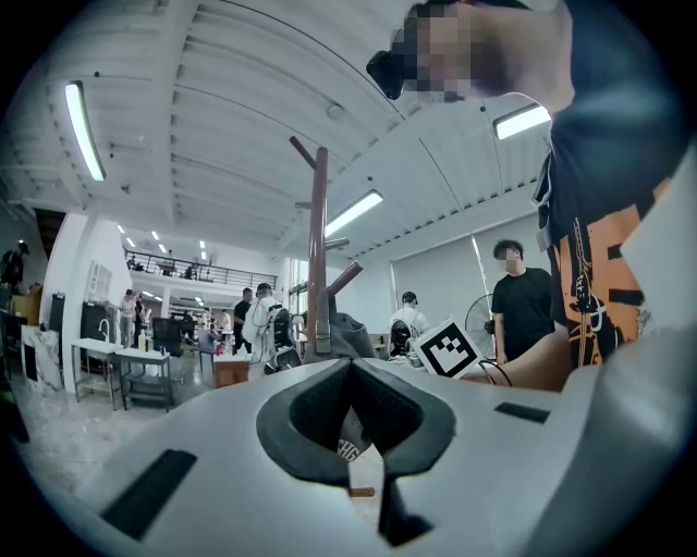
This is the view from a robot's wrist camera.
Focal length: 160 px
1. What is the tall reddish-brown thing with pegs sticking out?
It looks like a wooden stand for hanging things on.
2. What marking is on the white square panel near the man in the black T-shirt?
A black square marker with white blocks inside
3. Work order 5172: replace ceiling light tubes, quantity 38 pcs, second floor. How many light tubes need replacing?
The work order calls for 38 light tubes.
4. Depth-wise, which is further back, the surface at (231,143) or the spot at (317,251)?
The surface at (231,143).
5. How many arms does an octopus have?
An octopus has eight arms.
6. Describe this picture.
A fisheye view from a gripper shows a reddish-brown peg stand in a bright, white workshop-like space, with a person leaning in close on the right and several others in the background.
